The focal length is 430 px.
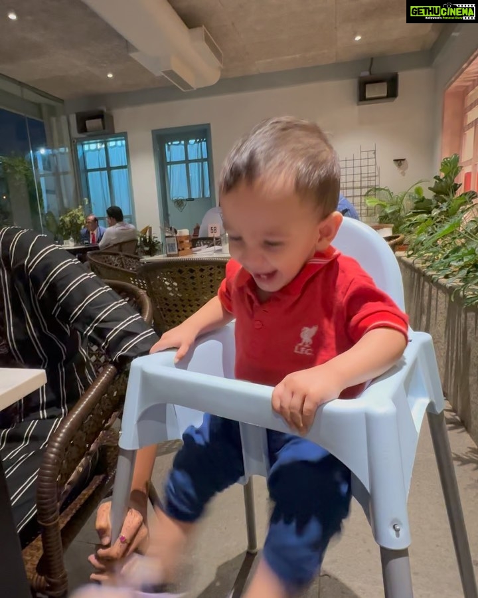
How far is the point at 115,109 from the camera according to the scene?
22.5 feet

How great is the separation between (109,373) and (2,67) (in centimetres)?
635

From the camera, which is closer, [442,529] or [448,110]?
[442,529]

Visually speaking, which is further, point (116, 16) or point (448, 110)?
point (448, 110)

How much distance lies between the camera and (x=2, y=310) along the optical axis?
3.18 feet

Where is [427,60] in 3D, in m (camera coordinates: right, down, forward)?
(2.57, -3.24, 5.79)

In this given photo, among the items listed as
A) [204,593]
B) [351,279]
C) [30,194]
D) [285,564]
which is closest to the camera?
[285,564]

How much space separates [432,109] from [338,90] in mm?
1329

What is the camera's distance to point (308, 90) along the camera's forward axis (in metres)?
6.20

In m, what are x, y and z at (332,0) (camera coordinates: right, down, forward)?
(0.94, -2.98, 4.24)

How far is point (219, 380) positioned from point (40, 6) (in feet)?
16.1

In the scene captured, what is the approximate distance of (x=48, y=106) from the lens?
22.4 ft

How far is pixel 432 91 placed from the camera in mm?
5855

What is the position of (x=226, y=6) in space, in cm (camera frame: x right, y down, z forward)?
(-13, -295, 431)

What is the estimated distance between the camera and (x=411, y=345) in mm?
702

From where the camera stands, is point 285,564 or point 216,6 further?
point 216,6

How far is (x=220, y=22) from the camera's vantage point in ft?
15.2

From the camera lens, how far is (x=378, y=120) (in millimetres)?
6094

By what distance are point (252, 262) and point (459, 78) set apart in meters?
5.31

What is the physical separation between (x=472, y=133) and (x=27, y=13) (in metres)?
4.99

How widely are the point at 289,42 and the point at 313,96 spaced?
45.0 inches

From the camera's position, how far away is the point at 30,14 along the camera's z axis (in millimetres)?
4199

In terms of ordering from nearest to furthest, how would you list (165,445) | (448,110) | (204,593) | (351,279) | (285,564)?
(285,564), (351,279), (204,593), (165,445), (448,110)
